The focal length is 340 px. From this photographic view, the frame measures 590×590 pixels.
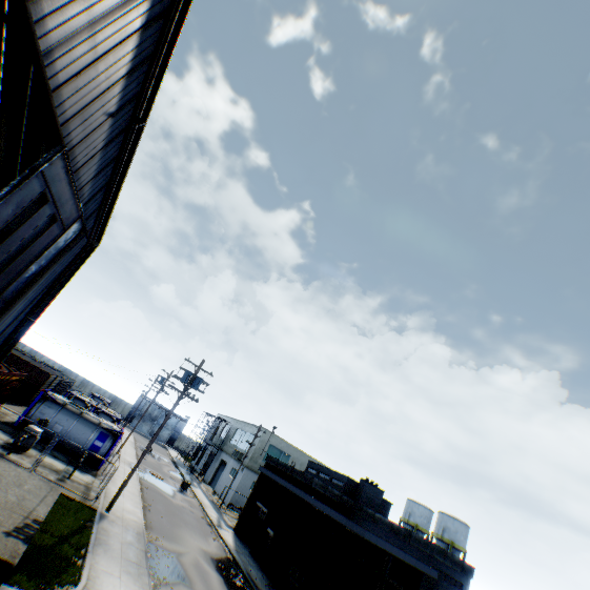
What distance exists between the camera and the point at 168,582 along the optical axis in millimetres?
15524

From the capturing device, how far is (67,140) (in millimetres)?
10201

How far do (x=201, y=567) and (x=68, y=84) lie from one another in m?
24.0

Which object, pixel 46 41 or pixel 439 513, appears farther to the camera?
pixel 439 513

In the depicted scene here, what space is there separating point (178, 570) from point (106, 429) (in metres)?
13.2

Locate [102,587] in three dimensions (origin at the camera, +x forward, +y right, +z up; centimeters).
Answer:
(1193, -702, -1061)

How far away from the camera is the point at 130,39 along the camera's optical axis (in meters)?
9.87

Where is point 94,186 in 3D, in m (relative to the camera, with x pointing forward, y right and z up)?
(13.70, -8.43, 4.52)

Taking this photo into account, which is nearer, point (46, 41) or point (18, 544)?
point (46, 41)

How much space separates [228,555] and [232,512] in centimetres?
1707

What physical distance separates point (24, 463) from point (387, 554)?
2075cm

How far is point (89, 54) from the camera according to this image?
344 inches

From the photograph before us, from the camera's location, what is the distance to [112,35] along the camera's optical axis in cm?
904

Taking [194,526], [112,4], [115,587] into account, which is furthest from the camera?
[194,526]

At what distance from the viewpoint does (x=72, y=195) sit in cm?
1215

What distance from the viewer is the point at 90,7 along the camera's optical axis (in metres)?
7.82

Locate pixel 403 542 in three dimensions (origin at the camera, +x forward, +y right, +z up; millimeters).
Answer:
(21733, 6805, -15732)

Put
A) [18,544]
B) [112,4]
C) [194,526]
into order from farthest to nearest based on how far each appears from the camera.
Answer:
1. [194,526]
2. [18,544]
3. [112,4]

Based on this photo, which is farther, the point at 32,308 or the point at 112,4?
the point at 32,308

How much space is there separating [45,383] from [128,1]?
35.7m

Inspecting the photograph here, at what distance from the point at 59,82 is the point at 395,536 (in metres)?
28.4

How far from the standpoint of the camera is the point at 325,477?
3082cm

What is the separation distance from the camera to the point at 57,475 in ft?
64.1
